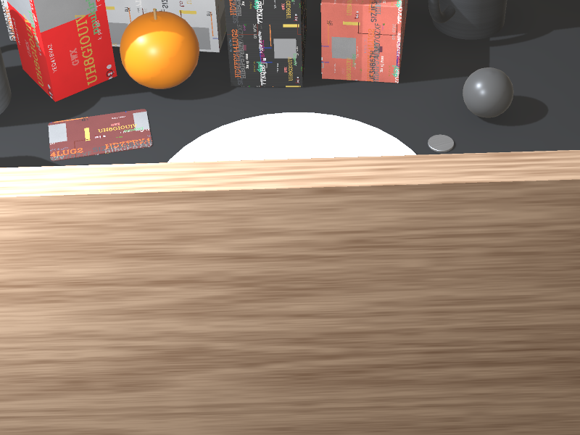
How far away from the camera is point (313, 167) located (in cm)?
49.0

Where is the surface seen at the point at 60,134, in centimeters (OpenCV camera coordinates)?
(-19.8, -7.2, 95.3)

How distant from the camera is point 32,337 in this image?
0.544 meters

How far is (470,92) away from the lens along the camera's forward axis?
0.933 meters

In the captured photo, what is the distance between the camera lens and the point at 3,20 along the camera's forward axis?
109.2 cm

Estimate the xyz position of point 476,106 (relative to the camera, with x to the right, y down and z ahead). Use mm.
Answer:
(158, -94, 933)

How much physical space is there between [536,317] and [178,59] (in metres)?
0.510

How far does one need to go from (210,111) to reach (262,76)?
0.058m

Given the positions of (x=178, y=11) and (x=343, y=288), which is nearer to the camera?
(x=343, y=288)

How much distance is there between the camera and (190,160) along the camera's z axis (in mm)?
900

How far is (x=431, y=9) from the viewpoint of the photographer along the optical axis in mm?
997

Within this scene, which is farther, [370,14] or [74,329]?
[370,14]

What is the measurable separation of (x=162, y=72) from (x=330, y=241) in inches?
19.57

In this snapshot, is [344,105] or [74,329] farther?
[344,105]

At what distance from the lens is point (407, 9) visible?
108.6cm

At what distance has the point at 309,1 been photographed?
1102 millimetres

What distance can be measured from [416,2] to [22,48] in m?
0.384
